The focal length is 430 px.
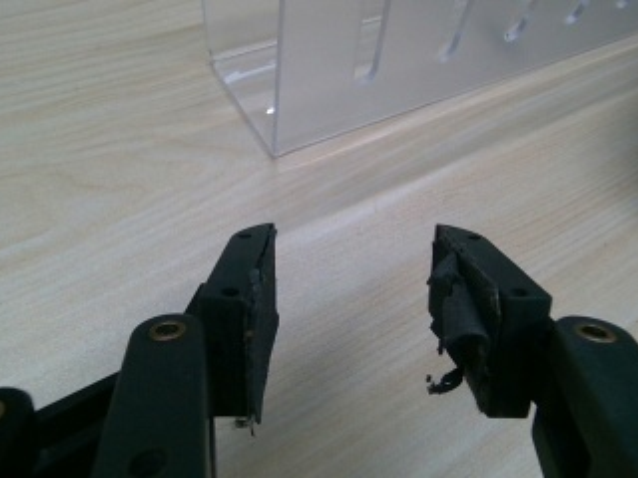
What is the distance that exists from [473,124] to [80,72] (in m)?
0.177

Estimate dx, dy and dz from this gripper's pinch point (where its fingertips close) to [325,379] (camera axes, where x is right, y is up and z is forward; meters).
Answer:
(-0.008, -0.035, 0.017)

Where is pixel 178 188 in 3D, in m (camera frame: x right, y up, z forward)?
(-0.052, 0.019, 0.161)

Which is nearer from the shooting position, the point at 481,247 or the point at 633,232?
the point at 481,247

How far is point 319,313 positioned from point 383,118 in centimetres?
9.5

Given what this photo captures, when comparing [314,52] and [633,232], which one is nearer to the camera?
[314,52]

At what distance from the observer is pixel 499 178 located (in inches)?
7.24

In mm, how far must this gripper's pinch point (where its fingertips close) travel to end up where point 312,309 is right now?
35

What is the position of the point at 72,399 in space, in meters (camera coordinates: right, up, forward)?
(-0.037, -0.024, 0.064)

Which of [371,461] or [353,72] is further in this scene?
[353,72]

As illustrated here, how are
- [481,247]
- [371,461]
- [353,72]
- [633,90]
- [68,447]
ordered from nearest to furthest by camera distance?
[68,447] < [481,247] < [371,461] < [353,72] < [633,90]

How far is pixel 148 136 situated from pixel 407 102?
0.360ft

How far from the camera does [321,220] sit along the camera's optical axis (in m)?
0.161

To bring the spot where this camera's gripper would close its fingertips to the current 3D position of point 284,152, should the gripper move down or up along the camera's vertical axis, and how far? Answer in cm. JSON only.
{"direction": "up", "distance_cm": 4.2}

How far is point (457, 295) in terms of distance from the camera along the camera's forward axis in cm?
8.6

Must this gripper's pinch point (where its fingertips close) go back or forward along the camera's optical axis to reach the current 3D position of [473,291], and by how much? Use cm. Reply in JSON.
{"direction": "back", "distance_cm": 3.0}

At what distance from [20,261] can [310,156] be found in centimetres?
10.8

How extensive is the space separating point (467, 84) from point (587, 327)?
16.1 cm

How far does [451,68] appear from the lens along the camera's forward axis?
0.184 metres

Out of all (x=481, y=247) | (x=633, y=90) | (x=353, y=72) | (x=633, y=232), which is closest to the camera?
(x=481, y=247)

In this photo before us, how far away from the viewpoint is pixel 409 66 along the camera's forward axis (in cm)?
16.8

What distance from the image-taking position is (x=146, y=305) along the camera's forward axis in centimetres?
13.6

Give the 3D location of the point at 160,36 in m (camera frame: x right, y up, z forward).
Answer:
(-0.076, 0.097, 0.206)

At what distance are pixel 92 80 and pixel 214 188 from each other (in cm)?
7.9

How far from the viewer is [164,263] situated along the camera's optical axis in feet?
0.473

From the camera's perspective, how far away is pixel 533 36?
0.198 m

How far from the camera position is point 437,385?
127 millimetres
